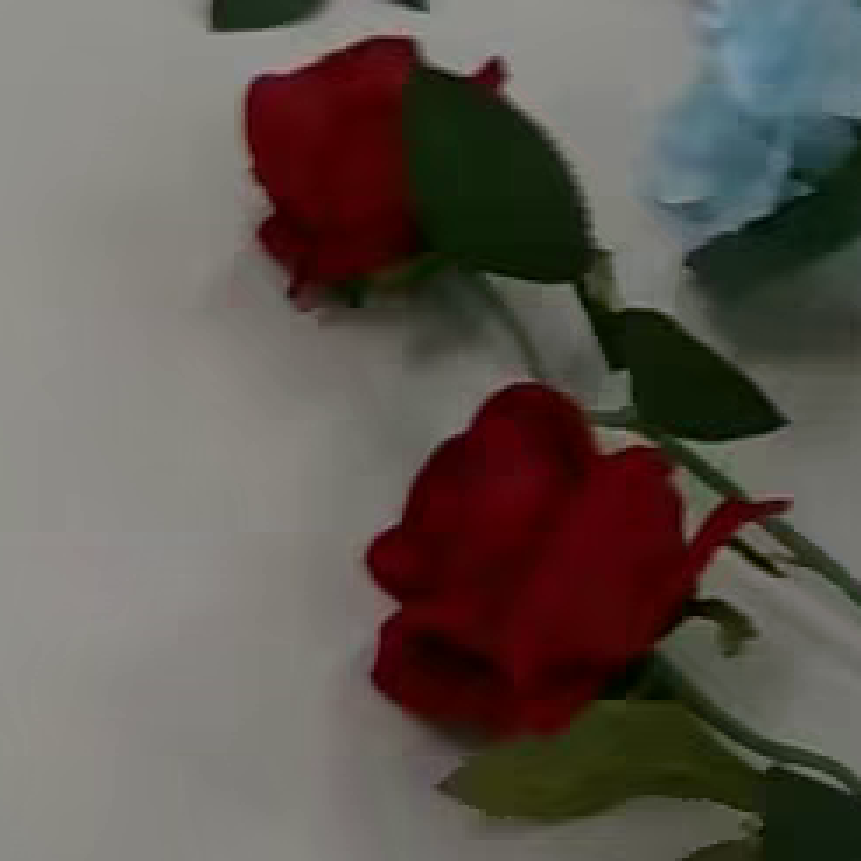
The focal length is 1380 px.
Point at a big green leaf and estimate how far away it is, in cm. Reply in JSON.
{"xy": [477, 176], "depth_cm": 37.2}
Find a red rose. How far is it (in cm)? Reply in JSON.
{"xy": [519, 568], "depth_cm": 28.9}
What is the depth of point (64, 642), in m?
0.324
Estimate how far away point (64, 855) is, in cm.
28.9
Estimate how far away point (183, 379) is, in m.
0.390
